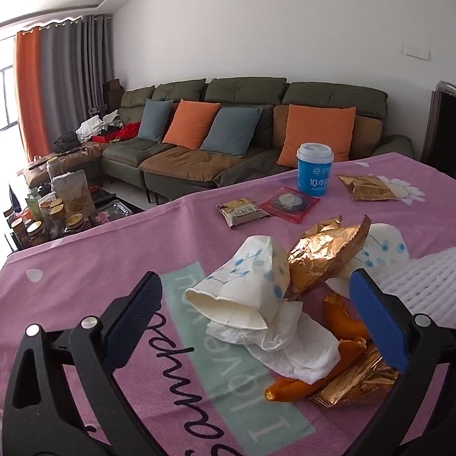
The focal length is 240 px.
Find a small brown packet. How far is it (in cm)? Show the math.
Pixel: (243, 210)
Edges: (223, 217), (258, 205)
Span in pixels = √((258 - 223)² + (217 - 205)²) = 37 px
Real span ≈ 5.1 cm
Depth = focal length × real span / span in pixels = 240 × 5.1 / 37 = 33.1 cm
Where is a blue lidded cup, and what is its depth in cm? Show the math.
Pixel: (315, 168)
Edges: (297, 166), (330, 172)
Span in pixels = √((330 - 297)² + (172 - 166)²) = 34 px
Real span ≈ 5.3 cm
Depth = focal length × real span / span in pixels = 240 × 5.3 / 34 = 37.4 cm
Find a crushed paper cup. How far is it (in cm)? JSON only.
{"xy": [241, 285], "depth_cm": 15.5}
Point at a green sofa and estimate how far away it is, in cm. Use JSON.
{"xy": [267, 127], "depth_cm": 153.7}
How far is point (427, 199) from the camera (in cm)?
35.7
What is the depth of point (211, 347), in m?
0.159
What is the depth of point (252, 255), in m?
0.187
